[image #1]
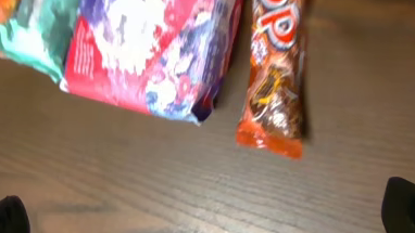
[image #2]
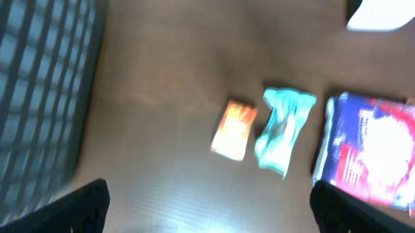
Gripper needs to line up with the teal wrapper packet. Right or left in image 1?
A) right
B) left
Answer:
B
